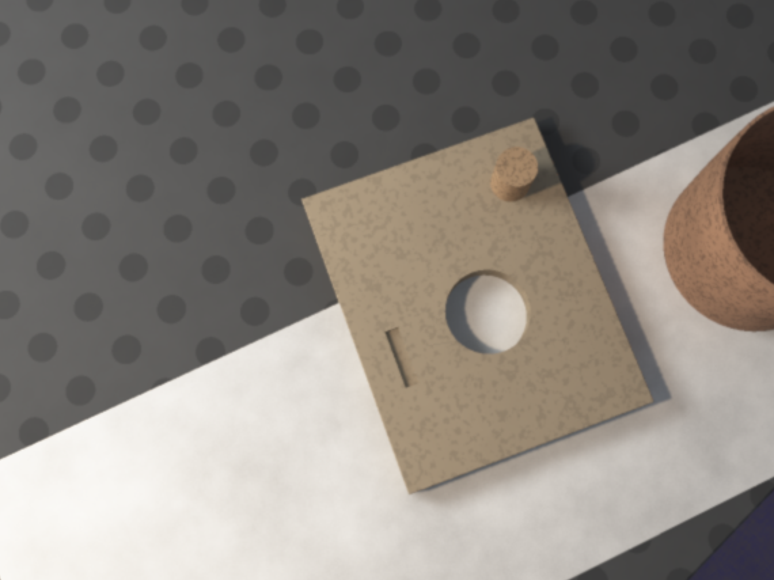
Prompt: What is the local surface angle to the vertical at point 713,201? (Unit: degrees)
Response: About 1°.

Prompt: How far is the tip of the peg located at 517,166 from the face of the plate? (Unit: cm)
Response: About 3.0 cm.

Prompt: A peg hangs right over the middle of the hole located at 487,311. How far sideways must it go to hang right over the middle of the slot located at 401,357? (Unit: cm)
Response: About 6.1 cm.

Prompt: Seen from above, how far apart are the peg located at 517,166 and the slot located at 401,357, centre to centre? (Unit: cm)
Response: About 13.2 cm.

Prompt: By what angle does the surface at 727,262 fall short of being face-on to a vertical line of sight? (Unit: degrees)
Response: About 89°.

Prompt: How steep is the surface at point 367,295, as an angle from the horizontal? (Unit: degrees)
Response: About 0°.

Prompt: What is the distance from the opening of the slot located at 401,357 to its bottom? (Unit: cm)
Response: About 0.3 cm.

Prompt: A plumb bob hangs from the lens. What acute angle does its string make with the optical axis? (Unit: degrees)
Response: About 11°.

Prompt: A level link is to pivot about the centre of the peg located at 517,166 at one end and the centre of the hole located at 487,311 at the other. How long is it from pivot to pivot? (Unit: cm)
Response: About 8.5 cm.

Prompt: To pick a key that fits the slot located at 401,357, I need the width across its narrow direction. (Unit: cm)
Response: About 0.9 cm.

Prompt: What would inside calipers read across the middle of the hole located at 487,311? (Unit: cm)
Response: About 5.3 cm.

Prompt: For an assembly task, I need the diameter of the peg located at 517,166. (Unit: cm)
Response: About 2.5 cm.

